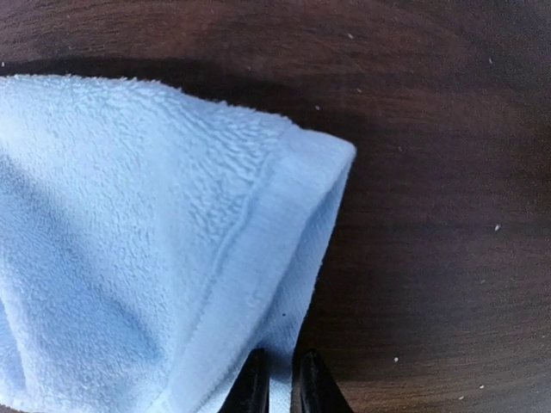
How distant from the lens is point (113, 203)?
0.070m

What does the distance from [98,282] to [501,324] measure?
0.493 feet

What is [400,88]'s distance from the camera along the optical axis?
0.072 meters

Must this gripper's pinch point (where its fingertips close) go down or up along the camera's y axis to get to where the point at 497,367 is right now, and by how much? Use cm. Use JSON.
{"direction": "down", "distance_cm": 2.2}

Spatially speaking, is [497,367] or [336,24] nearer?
[336,24]

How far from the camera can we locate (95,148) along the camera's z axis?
0.066 m

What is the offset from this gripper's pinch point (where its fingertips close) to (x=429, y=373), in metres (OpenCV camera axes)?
(0.059, 0.014, 0.002)

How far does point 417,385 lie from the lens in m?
0.096

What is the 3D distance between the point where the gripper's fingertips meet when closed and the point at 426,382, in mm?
63

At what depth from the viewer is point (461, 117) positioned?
0.073 m

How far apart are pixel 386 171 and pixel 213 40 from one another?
0.199ft

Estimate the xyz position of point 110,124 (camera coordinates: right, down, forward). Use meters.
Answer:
(-0.044, -0.021, 0.065)

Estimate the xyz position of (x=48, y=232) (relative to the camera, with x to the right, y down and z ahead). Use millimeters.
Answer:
(-74, 9, 73)

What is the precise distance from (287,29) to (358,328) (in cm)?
9.4

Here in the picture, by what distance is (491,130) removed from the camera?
0.073 m

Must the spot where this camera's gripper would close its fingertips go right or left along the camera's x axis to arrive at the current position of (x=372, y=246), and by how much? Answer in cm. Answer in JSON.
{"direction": "right", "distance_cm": 2.6}

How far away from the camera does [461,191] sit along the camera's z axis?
0.255ft

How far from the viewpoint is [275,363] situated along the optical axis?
0.272ft

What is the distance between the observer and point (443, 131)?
7.4cm

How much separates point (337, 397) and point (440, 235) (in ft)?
0.185

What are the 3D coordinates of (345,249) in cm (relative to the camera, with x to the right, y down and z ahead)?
(1.9, 1.3, 8.3)

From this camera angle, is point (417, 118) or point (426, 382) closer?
point (417, 118)

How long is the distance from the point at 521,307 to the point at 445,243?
0.188 ft

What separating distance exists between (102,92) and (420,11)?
0.092 metres

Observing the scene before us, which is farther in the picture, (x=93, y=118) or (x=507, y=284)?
(x=507, y=284)
